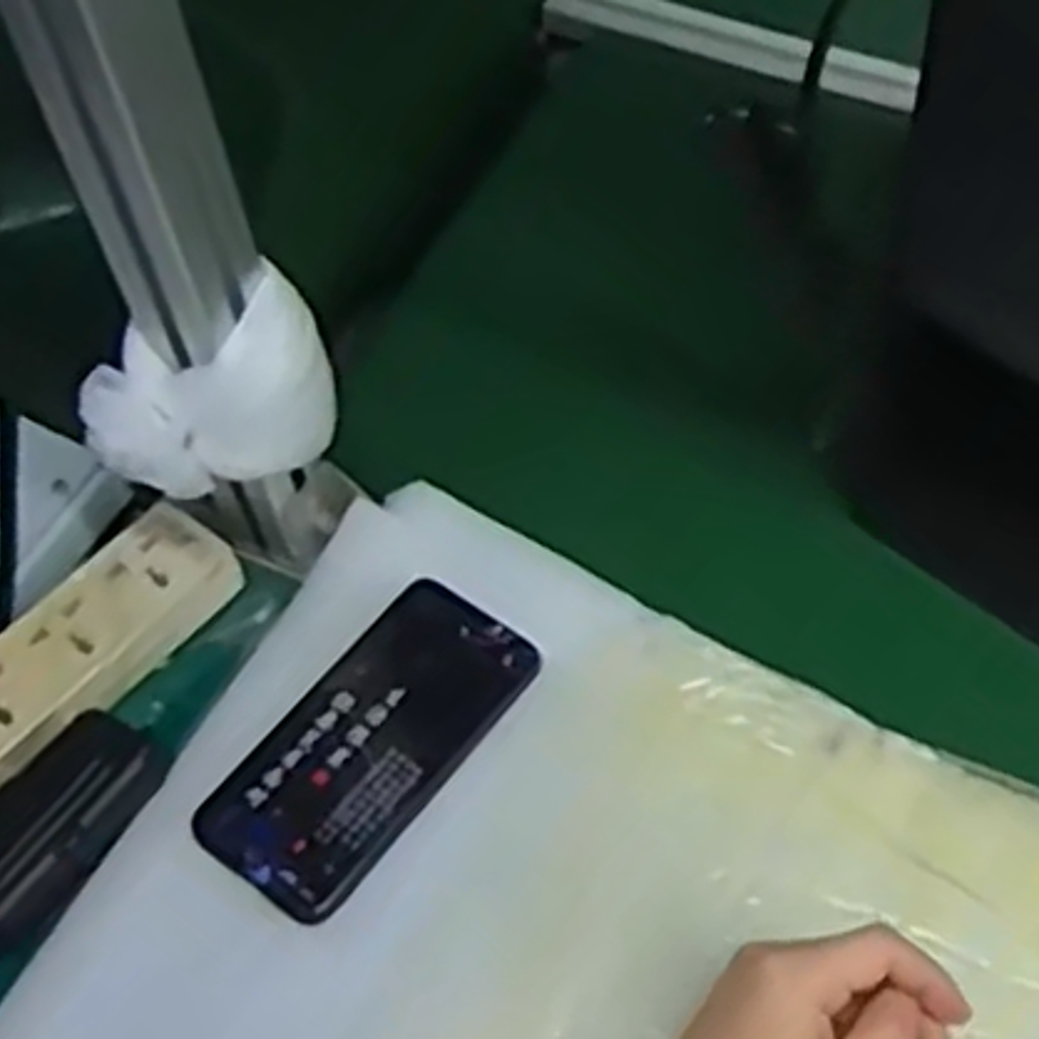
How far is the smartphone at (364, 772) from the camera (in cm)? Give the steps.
Edges: (480, 609), (248, 882)
Real size across the view ≈ 15.7 cm
Apparent size = sqrt((480 - 248)^2 + (882 - 609)^2) = 358 px
Focal length ≈ 1480 px
Depth = focal length * real size / apparent size = 1480 * 15.7 / 358 = 64.9 cm
